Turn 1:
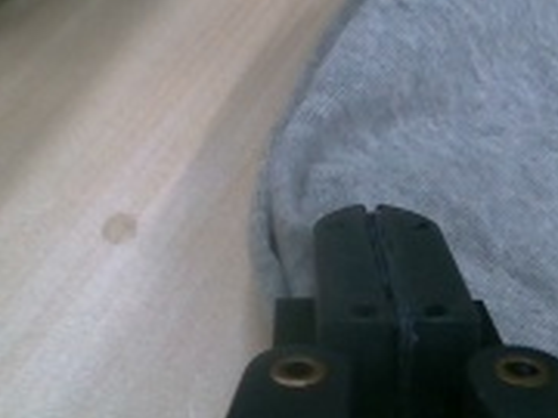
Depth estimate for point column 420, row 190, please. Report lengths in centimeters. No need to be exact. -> roughly 13 centimeters
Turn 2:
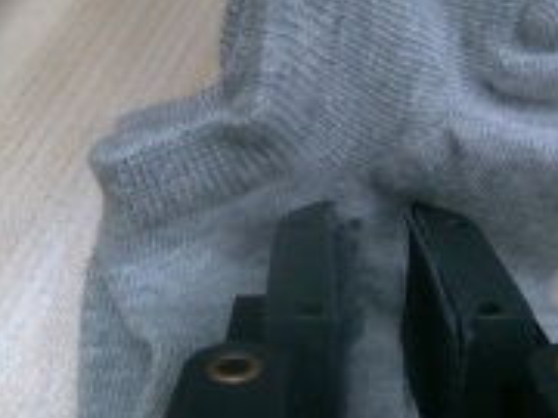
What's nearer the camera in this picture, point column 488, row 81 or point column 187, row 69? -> point column 488, row 81
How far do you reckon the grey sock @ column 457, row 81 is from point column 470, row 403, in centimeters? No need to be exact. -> roughly 4 centimeters
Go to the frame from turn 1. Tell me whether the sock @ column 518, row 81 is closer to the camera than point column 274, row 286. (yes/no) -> no
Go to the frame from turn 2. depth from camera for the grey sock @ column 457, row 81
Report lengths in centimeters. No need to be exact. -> roughly 8 centimeters
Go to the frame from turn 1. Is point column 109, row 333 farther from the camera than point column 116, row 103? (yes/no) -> no
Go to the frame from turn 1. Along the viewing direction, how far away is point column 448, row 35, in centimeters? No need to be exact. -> roughly 15 centimeters
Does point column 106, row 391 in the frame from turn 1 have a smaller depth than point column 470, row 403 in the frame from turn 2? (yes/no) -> no
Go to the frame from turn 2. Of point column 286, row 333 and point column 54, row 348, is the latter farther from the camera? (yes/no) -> yes
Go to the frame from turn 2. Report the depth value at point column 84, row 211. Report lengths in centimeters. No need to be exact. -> roughly 12 centimeters
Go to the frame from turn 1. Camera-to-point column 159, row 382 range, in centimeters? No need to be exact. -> roughly 11 centimeters
